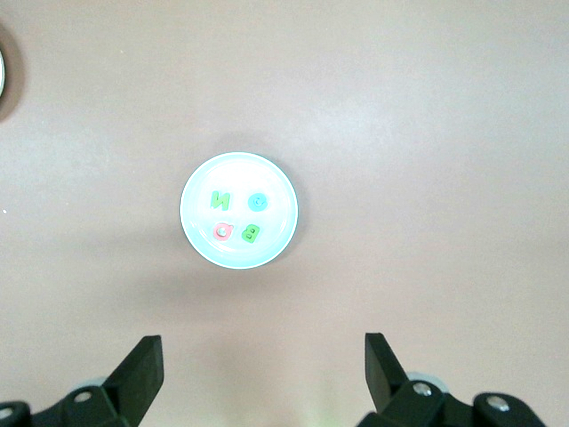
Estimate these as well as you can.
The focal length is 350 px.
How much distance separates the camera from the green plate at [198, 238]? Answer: 599 mm
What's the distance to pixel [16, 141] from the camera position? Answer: 595 mm
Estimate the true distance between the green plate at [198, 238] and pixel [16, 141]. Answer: 358 mm
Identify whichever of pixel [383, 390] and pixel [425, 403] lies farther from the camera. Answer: pixel [383, 390]
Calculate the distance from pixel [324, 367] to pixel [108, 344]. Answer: 410 mm
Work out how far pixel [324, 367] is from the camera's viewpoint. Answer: 647 mm
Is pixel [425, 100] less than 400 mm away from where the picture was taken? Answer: nope
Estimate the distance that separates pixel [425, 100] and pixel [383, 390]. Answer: 564 mm
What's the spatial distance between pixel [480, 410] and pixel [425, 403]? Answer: 14 mm
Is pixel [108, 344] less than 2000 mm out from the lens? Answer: yep
